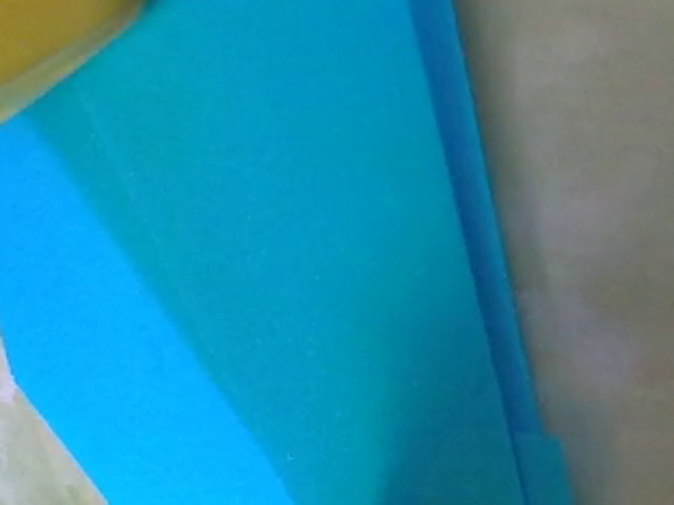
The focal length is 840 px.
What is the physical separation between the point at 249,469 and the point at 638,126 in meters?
0.065

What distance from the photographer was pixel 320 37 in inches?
3.16

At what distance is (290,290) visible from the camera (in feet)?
0.303

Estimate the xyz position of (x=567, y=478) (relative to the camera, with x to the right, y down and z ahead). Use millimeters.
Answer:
(21, 21, 76)

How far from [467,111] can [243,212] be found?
3.2 cm

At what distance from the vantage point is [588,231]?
69mm

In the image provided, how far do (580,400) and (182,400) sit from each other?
57 mm

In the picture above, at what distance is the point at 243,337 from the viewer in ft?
0.328

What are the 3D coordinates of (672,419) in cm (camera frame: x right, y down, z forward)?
(2.8, 1.4, 6.8)

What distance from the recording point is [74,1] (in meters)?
0.077

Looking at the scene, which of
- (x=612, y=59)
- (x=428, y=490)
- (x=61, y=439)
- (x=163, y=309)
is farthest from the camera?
(x=61, y=439)

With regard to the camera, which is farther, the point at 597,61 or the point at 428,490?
the point at 428,490

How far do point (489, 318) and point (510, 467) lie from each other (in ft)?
0.048

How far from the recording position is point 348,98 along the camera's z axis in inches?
3.15

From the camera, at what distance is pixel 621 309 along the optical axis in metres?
0.069

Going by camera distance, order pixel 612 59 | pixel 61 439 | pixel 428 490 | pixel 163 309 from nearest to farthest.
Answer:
pixel 612 59
pixel 428 490
pixel 163 309
pixel 61 439

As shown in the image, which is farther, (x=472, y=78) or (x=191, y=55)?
(x=191, y=55)

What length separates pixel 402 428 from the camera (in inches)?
3.41

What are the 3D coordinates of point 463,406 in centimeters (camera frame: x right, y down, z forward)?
(1.2, 1.5, 8.1)

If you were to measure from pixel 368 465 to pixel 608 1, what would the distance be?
5.4cm

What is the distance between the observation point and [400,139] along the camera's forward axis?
77 mm

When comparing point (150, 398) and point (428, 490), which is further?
point (150, 398)

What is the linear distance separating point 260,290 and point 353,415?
18 millimetres
